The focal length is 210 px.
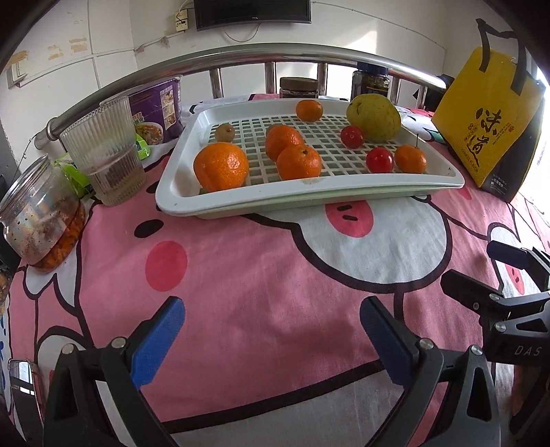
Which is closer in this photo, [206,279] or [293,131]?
[206,279]

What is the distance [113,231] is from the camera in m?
0.164

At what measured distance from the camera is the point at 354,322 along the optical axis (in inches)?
4.46

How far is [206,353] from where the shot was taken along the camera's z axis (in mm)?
104

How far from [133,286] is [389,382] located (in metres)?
0.182

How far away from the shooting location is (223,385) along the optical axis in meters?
0.092

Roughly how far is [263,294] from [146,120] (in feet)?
0.955

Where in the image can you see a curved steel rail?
[240, 55]

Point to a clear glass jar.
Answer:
[37, 220]

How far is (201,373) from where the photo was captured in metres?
0.096

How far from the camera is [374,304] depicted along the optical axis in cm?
9.4

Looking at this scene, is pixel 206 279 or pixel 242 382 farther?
pixel 206 279

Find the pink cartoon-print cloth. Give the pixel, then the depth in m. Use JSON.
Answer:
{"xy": [261, 275], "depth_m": 0.137}

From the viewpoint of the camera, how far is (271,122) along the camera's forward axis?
0.278 metres

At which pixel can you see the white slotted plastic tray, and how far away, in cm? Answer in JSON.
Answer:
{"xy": [309, 191], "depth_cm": 13.4}

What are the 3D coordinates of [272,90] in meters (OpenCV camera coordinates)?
(0.001, -0.385, 0.459)

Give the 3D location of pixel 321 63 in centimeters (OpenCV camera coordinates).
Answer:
(13.0, -46.0, 40.6)

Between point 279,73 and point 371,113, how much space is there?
1.327ft

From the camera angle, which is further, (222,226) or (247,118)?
(247,118)

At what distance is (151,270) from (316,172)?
5.79 inches

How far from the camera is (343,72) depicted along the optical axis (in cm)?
44.4

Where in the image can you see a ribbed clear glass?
(102, 154)
